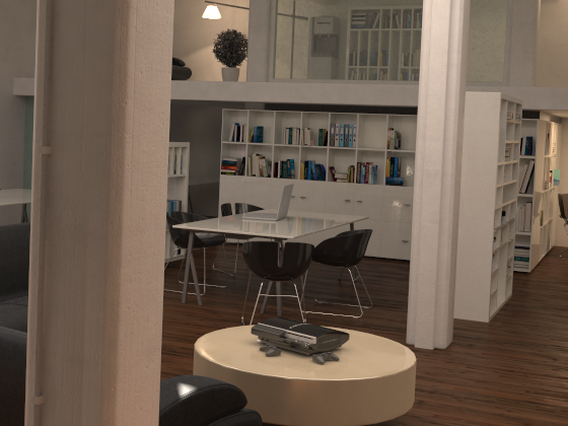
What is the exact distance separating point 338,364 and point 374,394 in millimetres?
364

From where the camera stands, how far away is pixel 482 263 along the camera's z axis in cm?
1077

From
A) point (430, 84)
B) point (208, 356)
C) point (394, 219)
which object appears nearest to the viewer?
point (208, 356)

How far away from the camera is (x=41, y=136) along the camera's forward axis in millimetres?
3350

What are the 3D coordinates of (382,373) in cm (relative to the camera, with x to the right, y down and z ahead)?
(66, 107, 612)

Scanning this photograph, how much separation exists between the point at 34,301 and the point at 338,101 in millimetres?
12178

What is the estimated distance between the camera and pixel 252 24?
1667 cm

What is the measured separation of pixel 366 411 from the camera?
603 cm

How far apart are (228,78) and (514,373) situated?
1044cm

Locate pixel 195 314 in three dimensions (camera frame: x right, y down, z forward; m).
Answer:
(-1.02, 1.17, 10.37)

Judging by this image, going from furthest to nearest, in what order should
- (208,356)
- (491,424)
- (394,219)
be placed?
1. (394,219)
2. (491,424)
3. (208,356)

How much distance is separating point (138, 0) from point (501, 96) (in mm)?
7980

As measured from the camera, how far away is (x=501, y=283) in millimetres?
12093

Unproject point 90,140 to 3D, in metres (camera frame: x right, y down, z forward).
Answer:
(-0.71, -0.27, 3.27)

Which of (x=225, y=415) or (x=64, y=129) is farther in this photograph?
(x=225, y=415)

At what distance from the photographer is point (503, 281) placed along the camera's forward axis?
12.1m

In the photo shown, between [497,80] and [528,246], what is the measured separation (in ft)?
9.29

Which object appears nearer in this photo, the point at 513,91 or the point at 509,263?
the point at 509,263

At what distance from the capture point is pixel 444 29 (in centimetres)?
902

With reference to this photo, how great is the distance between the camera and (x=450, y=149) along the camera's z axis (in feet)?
30.0

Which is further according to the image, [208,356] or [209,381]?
[208,356]

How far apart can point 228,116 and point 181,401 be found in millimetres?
12462

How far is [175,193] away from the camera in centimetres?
1389
